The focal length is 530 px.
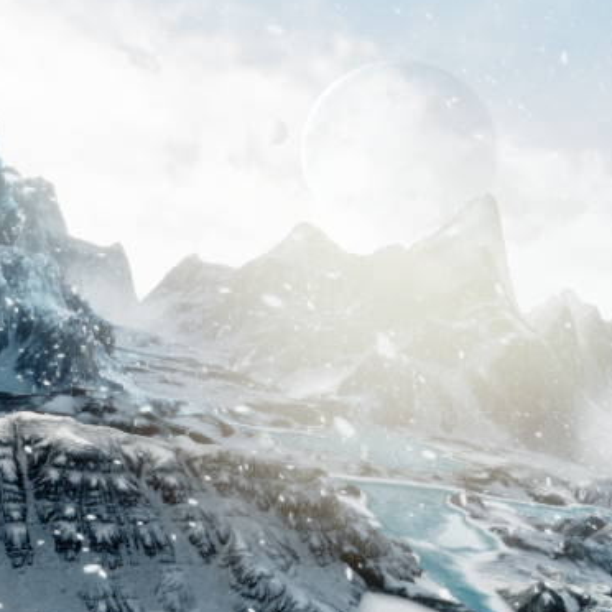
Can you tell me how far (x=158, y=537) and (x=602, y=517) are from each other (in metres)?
13.2

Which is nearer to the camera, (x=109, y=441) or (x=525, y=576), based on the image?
(x=109, y=441)

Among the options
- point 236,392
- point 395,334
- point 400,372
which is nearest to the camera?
point 236,392

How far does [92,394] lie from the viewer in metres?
17.0

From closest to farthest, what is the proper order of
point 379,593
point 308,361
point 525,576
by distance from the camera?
point 379,593 < point 525,576 < point 308,361

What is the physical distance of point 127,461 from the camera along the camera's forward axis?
9.85 meters

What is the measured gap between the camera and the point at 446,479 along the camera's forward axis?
22.3 metres

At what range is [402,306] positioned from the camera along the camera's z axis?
224ft

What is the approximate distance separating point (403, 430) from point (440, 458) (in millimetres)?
9513

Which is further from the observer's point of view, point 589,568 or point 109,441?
point 589,568

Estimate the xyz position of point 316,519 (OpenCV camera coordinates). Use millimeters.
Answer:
(245, 3752, 10216)

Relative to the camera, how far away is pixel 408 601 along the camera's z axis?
9552 mm

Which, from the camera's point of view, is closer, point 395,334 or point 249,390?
point 249,390

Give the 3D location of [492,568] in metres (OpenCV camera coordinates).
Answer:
(4.10, 5.56, 12.18)

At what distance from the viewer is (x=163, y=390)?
30.7m

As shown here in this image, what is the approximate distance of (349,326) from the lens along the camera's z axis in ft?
209

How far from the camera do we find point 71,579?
290 inches

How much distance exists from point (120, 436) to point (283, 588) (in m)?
4.13

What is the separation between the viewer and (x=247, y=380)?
144ft

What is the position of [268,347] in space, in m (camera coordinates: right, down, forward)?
(-3.73, 4.11, 58.03)

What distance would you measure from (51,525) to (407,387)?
40.1 meters

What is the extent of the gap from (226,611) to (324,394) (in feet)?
125

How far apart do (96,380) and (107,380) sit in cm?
47
